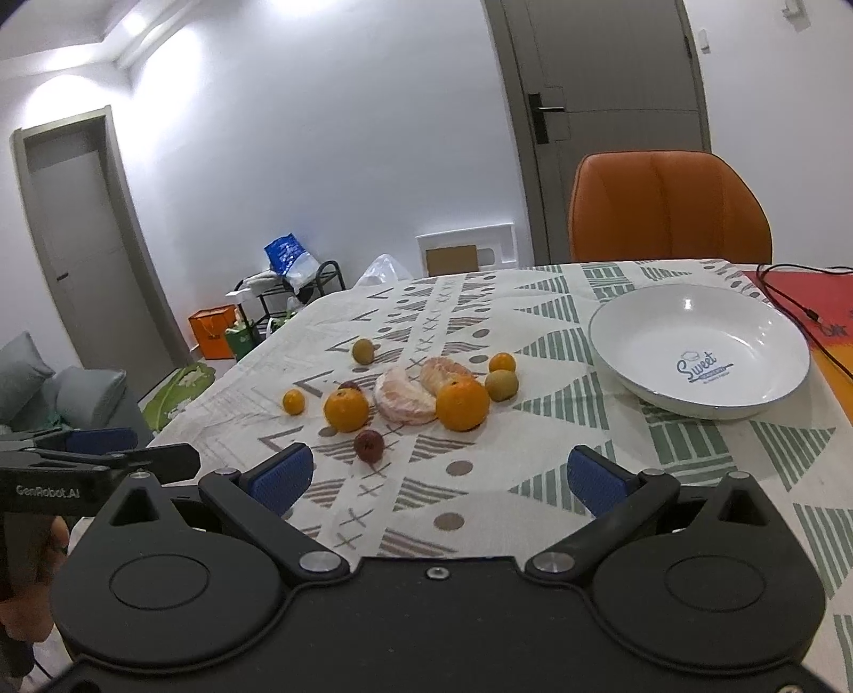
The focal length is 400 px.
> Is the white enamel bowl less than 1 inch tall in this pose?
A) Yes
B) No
B)
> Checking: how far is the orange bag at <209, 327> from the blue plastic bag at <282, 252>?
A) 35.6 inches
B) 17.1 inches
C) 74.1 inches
A)
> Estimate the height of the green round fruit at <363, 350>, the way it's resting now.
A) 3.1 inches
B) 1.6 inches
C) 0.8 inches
C)
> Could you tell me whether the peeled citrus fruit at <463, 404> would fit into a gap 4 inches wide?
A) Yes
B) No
A)
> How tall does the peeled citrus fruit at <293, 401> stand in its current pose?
0.6 inches
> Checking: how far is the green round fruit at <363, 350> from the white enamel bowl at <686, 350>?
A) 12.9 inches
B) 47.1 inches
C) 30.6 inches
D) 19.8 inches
A)
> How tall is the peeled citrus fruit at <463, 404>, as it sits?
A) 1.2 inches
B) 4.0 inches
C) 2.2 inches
A)
